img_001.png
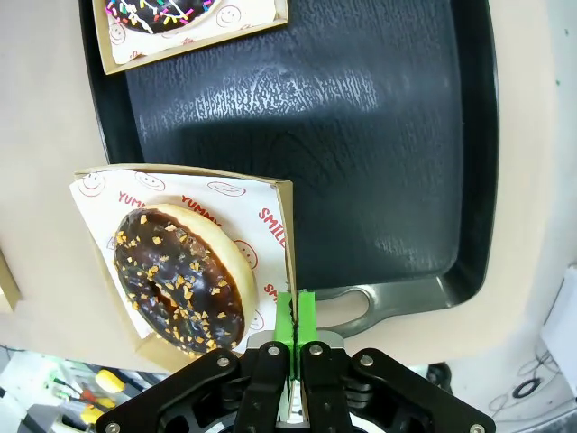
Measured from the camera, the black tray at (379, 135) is 8.8 in away.
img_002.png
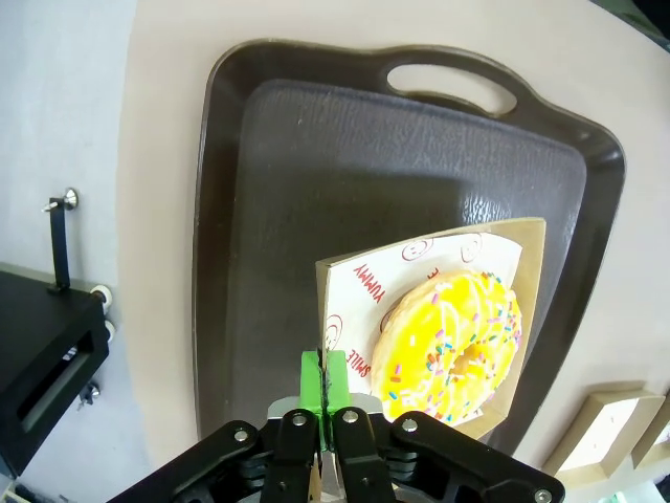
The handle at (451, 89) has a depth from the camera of 8.6 in.
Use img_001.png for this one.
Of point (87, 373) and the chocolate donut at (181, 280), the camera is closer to the chocolate donut at (181, 280).
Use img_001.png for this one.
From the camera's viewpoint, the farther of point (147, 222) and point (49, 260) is point (49, 260).
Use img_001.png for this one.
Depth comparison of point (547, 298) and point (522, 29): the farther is point (547, 298).
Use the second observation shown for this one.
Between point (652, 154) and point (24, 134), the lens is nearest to point (652, 154).
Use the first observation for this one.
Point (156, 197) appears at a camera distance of 5.7 in.
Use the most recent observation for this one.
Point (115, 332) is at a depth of 47.5 in.
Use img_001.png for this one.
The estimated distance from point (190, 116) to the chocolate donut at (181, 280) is 5.4 in.
